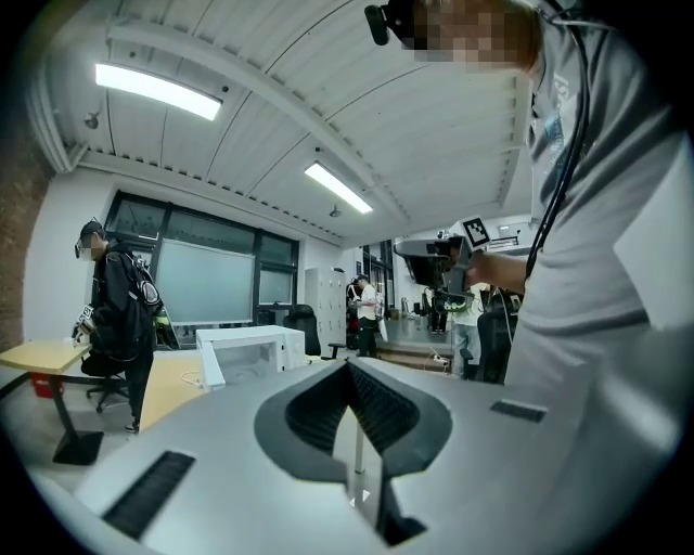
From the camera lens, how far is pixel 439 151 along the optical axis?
62.76 inches

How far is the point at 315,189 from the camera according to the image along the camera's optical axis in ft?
7.996

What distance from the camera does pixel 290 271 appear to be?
11.898 feet

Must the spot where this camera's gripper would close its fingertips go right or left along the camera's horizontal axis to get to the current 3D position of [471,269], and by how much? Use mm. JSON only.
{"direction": "right", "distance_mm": 229}

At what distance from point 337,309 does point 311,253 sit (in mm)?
1455

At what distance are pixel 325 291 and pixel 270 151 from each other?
2630 millimetres

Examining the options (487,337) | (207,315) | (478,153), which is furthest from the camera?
(207,315)

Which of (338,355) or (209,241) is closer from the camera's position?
(209,241)

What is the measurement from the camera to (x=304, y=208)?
301.5cm

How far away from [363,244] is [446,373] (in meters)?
3.352

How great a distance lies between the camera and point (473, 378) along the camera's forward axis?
44.36 inches

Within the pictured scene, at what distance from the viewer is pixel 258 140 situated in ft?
4.600

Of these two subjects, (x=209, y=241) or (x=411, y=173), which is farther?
(x=209, y=241)

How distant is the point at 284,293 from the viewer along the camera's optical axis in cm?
349.3

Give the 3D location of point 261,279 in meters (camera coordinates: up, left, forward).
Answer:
(-0.023, 1.740, 3.081)

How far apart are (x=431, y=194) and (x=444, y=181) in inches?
14.78

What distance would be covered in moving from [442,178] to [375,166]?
1.099m

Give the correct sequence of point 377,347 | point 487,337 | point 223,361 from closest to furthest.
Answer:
point 223,361, point 487,337, point 377,347

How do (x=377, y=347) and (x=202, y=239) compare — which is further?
(x=377, y=347)

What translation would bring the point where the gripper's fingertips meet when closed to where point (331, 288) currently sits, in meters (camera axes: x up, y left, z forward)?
(-0.187, 0.369, 3.436)

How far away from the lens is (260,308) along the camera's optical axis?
9.690 feet

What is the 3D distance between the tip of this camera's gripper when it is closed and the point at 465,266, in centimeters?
26.3

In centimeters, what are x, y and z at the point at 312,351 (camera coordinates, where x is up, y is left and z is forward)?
(-93.6, 44.1, 193.5)

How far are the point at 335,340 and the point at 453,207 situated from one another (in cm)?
382.4

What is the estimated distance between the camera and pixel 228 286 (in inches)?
99.97

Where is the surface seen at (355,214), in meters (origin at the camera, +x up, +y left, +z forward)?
(1.351, -0.156, 3.296)

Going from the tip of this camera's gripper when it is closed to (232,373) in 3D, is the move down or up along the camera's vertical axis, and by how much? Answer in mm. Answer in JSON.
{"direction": "down", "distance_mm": 425}
